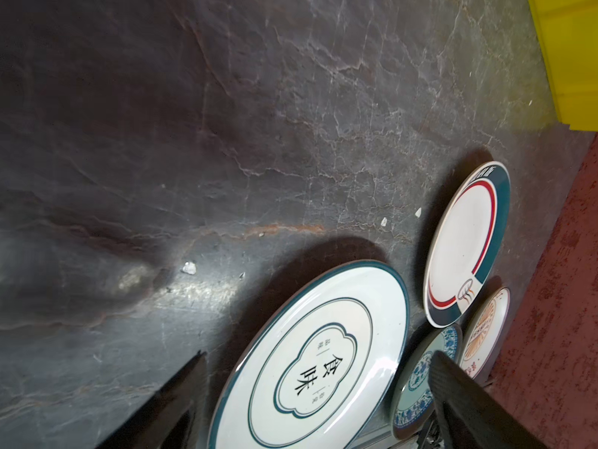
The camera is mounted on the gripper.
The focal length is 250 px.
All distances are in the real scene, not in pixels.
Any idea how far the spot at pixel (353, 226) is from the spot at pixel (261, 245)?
73 millimeters.
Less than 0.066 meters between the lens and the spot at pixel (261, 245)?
No.
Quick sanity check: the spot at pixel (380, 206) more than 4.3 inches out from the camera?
Yes.
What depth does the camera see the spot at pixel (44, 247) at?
98 millimeters.
